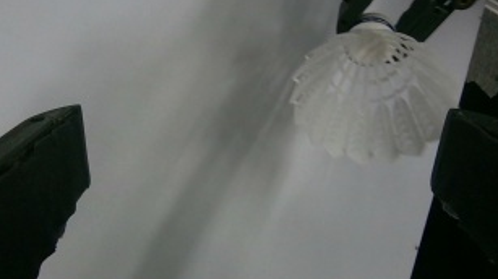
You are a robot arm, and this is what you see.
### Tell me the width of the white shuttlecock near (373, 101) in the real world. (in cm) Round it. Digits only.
7

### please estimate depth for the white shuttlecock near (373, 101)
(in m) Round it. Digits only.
0.17

